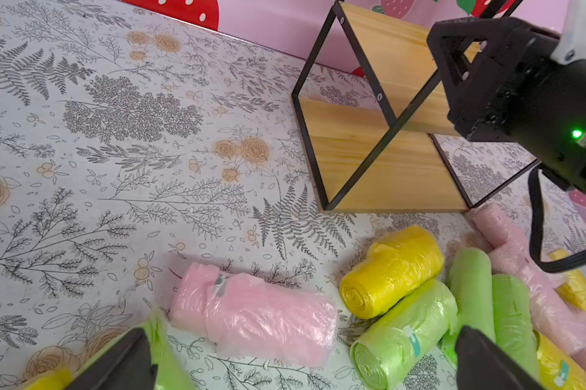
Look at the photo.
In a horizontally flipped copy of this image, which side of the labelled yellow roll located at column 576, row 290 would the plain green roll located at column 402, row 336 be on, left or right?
right

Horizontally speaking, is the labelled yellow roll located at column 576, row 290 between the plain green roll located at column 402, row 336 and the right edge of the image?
yes

